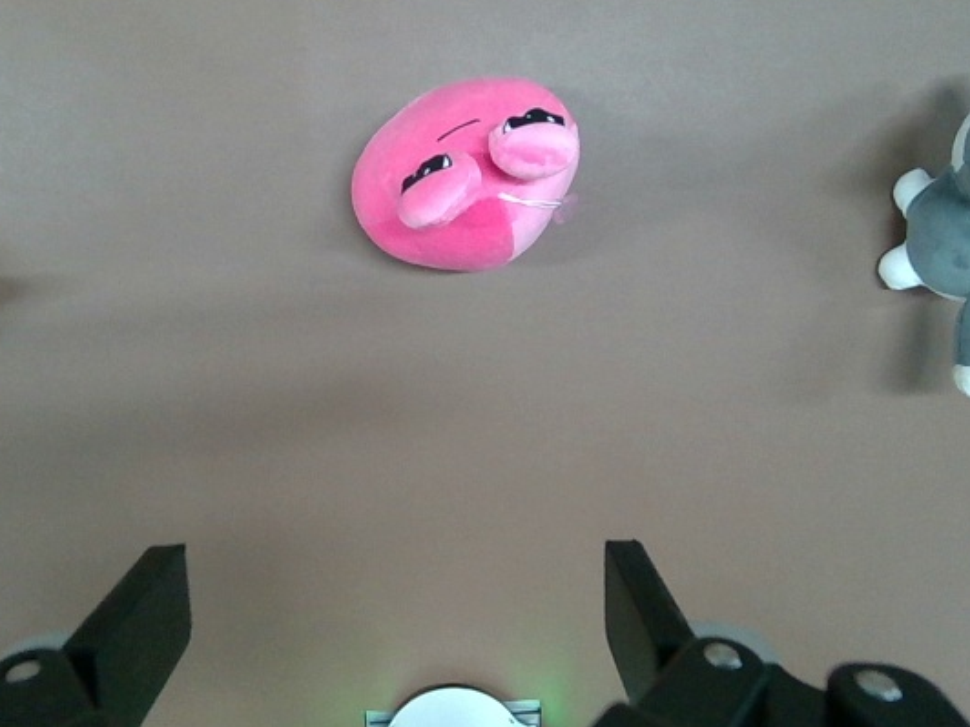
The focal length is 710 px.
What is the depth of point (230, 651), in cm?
72.4
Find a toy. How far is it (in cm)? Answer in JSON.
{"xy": [465, 175], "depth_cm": 46.1}
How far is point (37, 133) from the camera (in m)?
0.63
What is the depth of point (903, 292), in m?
0.67
